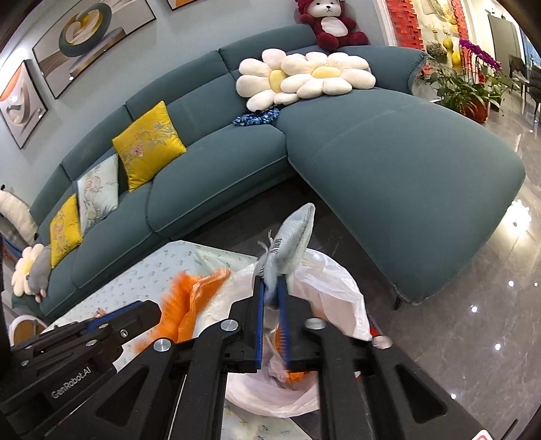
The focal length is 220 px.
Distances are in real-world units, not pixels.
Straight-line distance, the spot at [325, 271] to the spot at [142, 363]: 27.9 centimeters.
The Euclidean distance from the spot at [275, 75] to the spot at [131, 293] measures 131.6 centimeters.
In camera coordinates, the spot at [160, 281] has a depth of 45.1 centimeters.
